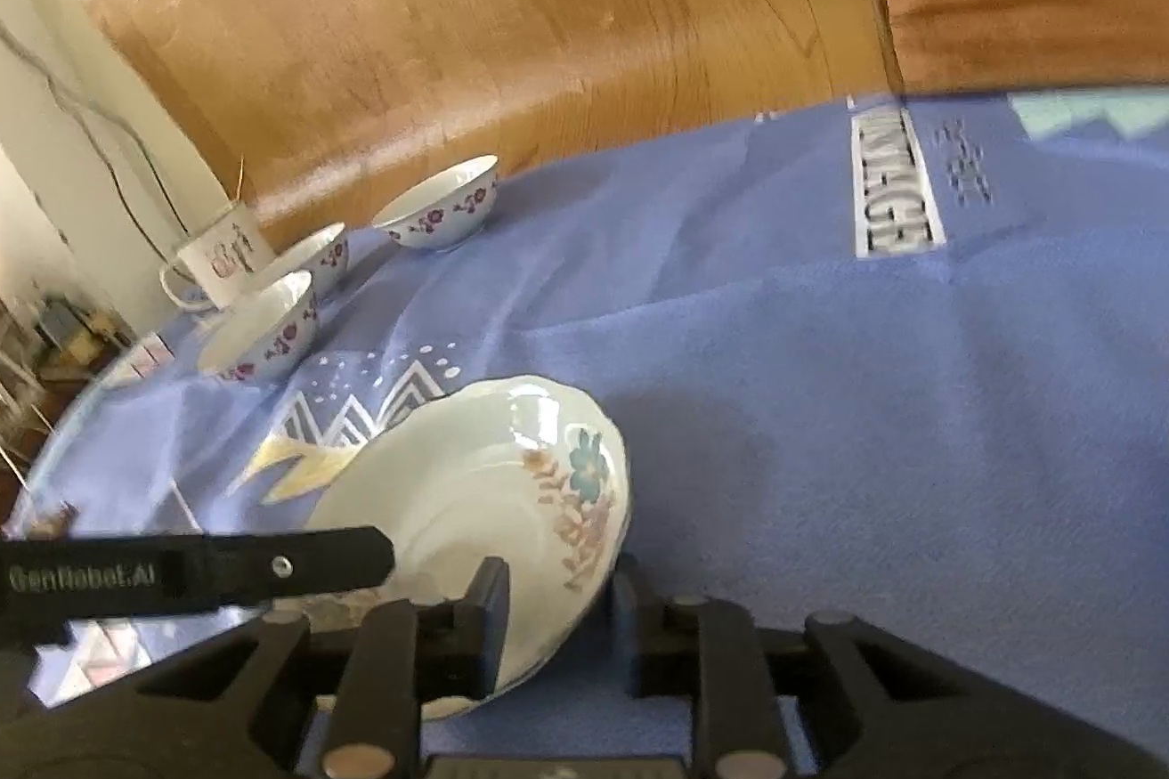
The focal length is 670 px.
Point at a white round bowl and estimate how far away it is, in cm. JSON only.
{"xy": [450, 203], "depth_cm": 38.4}
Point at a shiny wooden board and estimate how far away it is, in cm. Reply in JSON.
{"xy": [347, 19], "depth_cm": 50.2}
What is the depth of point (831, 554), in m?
0.145
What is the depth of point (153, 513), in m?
0.324
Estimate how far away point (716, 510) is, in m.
0.171
